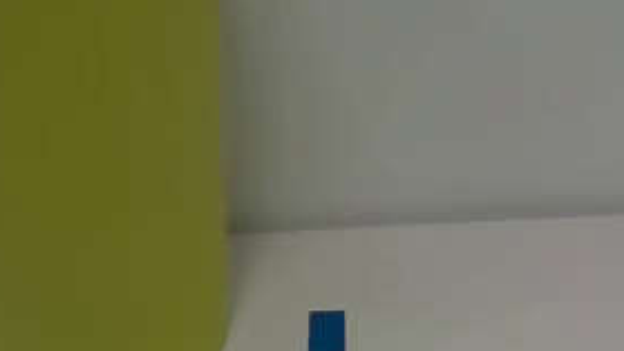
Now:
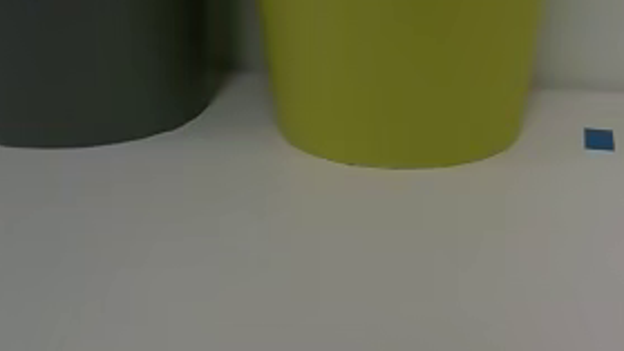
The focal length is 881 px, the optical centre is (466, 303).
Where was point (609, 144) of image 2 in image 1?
[339, 339]
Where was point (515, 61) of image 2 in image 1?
[192, 287]
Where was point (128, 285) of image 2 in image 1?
out of view
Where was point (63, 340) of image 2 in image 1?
out of view
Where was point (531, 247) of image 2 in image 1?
out of view
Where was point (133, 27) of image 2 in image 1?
out of view
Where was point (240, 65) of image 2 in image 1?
out of view
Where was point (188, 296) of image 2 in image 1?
out of view
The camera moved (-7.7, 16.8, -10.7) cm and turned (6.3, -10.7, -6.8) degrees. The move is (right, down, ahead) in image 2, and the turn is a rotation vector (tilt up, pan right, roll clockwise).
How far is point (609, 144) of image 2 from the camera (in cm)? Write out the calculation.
In image 1: (339, 339)
Lens distortion: small
Without the rotation = (339, 339) rotated by (-6.3, 10.7, 6.8) degrees = (495, 430)
Parallax in y = 430 − 144 = 286 px
Pixels from centre = 430 − 303 = 127 px
Depth = (focal length × move down − pixels from centre × move ahead) ÷ parallax = (881 × 16.8 − 127 × (-10.7)) ÷ 286 = (14800.8 − (-1358.9)) ÷ 286 = 16159.7 ÷ 286 = 56.5 cm
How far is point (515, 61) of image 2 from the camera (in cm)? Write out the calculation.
In image 1: (192, 287)
Lens distortion: small
Without the rotation = (192, 287) rotated by (-6.3, 10.7, 6.8) degrees = (362, 361)
Parallax in y = 361 − 61 = 300 px
Pixels from centre = 361 − 303 = 58 px
Depth = (focal length × move down − pixels from centre × move ahead) ÷ parallax = (881 × 16.8 − 58 × (-10.7)) ÷ 300 = (14800.8 − (-620.6)) ÷ 300 = 15421.4 ÷ 300 = 51.4 cm
